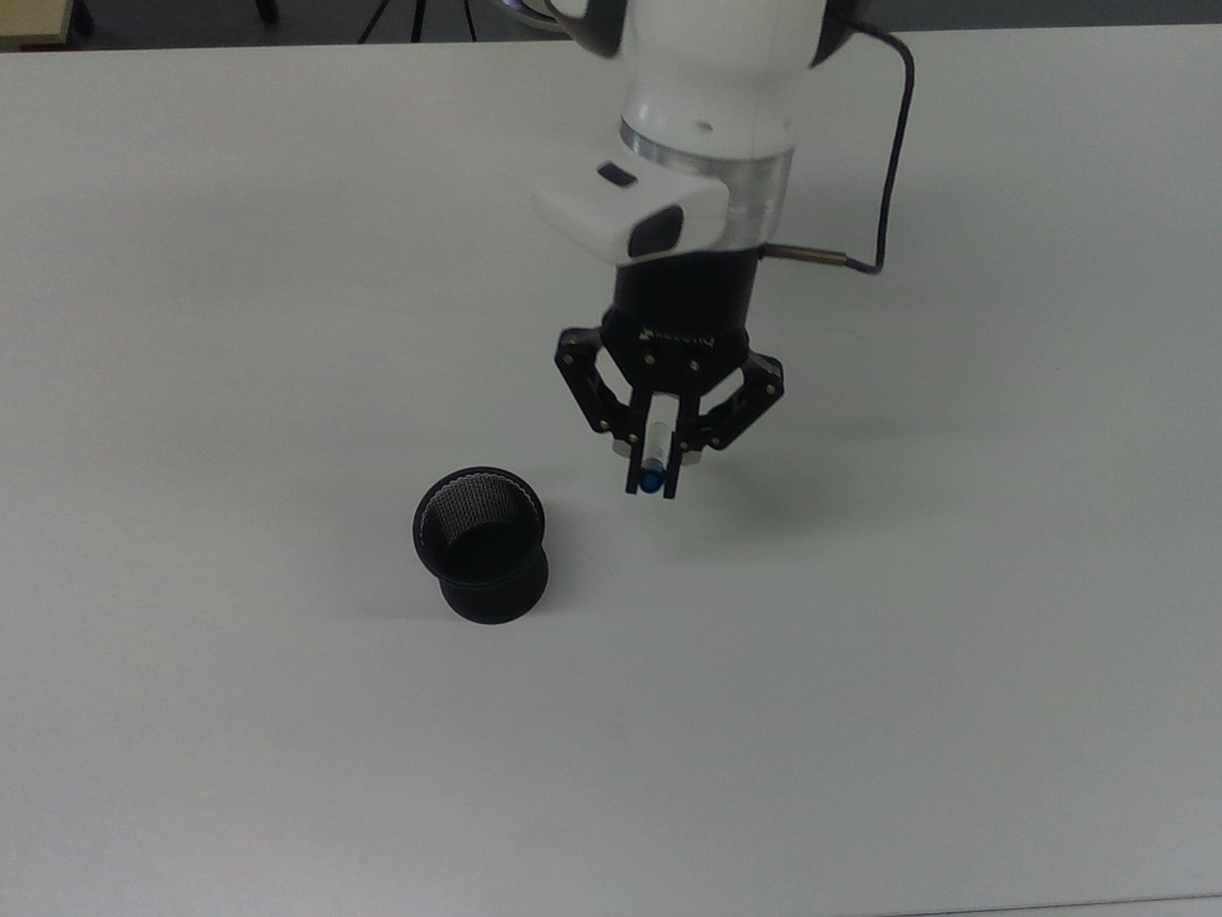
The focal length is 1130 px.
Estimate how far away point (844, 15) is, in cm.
60.7
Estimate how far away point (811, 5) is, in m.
0.505
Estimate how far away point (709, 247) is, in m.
0.574
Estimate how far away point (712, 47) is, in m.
0.502
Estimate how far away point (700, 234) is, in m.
0.548
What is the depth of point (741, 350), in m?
0.630
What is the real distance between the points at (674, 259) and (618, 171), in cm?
5.5
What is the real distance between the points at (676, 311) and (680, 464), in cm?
12.4
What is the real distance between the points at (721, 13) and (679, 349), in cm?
19.2
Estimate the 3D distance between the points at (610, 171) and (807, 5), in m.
0.116
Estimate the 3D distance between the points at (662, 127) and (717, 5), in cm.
6.3
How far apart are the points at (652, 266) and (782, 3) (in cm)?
14.3
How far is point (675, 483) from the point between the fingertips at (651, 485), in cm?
1.8
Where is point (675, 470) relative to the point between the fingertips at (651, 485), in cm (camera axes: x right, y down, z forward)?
1.5, -1.0, -2.1
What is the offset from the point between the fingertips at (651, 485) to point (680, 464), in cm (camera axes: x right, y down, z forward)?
1.8, -1.3, -1.9
